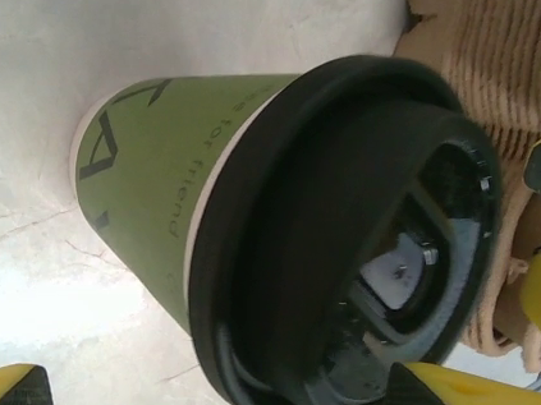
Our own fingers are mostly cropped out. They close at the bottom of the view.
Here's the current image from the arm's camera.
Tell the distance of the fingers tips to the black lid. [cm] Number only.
3.6
